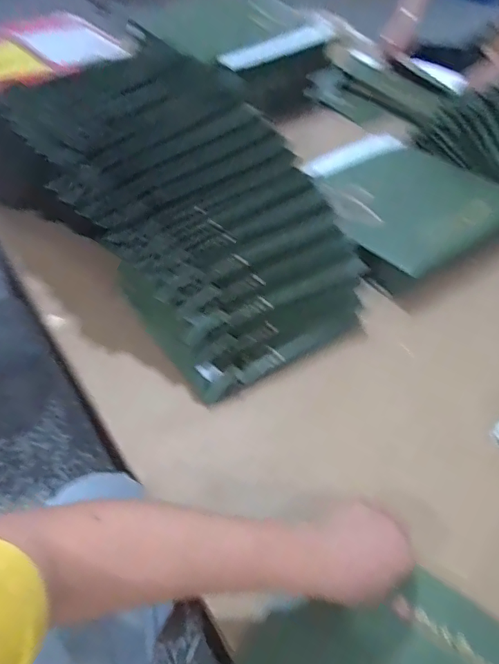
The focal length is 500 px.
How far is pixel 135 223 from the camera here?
597mm

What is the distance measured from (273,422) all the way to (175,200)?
30.4cm

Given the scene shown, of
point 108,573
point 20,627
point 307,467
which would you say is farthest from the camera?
point 307,467

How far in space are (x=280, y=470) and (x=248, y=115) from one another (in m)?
0.443

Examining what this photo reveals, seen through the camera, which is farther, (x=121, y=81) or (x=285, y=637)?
(x=121, y=81)

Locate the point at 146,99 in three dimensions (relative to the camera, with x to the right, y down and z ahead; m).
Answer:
(-0.132, -0.299, 0.641)

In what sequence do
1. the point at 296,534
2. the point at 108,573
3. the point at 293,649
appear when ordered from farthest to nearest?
1. the point at 293,649
2. the point at 296,534
3. the point at 108,573

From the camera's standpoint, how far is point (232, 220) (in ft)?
2.039

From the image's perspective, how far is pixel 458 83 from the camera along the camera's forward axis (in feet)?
3.960

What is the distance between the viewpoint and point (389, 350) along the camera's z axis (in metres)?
0.657

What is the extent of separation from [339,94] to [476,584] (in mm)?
1100

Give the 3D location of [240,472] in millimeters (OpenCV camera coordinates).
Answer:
(-11, 170, 595)

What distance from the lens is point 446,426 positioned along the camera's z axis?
59.3cm

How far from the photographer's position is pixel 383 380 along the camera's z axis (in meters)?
0.643

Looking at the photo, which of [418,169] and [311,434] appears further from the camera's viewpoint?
[418,169]

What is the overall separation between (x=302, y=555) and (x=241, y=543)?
0.168 feet

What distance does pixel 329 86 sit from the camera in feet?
3.962

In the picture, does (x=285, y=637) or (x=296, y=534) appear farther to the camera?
(x=285, y=637)

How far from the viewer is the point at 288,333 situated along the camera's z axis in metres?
0.648

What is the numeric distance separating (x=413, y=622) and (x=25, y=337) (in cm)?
139.6

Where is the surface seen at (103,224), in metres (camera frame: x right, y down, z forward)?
(-0.173, -0.127, 0.586)

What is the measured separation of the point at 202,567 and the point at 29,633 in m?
0.122

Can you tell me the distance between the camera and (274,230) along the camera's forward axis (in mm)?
630
